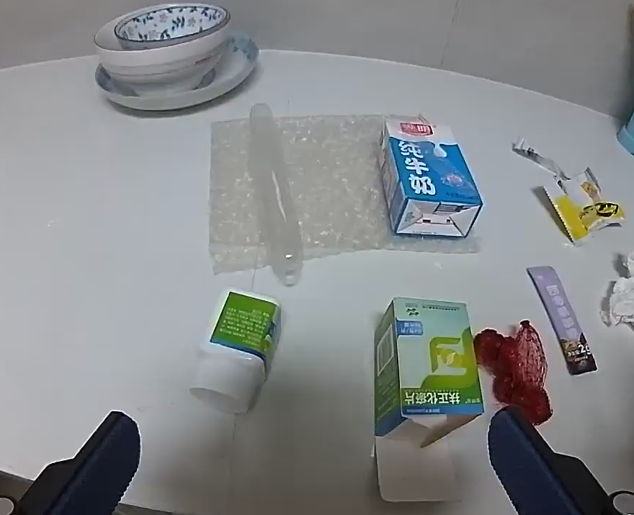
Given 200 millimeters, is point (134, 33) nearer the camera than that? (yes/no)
No.

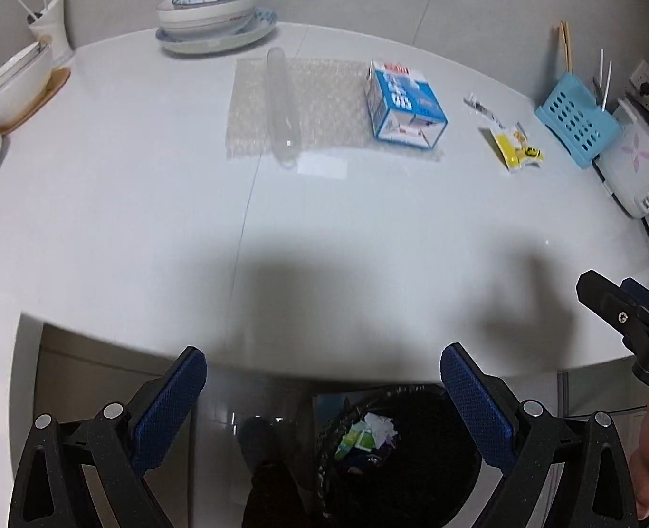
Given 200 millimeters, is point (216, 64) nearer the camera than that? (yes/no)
No.

